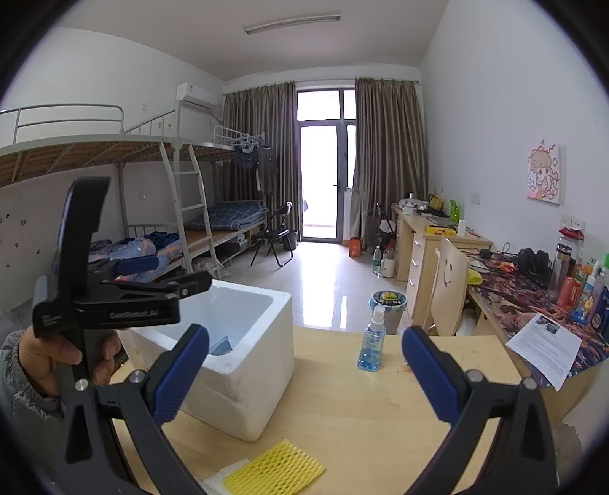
Q1. between point 273,206 and point 362,257 which is further from camera
A. point 273,206 B. point 362,257
A1. A

Q2. What distance is point 257,284 from the camera at?
A. 2.44 meters B. 1.40 meters
A2. A

Q3. Does point 459,186 lie farther from the camera than point 346,206?
A. No B. Yes
A3. A

Q4. How far back from the lens is point 347,282?
A. 2.49 meters B. 5.36 meters
A4. A

Q5. Report the depth value at point 359,128.
A. 4.69 meters B. 3.06 meters C. 2.00 meters
A5. B

Q6. Calculate the distance from point 346,206 to point 273,206.
A. 3.40 meters B. 2.02 meters C. 1.21 meters D. 0.72 meters
A6. C

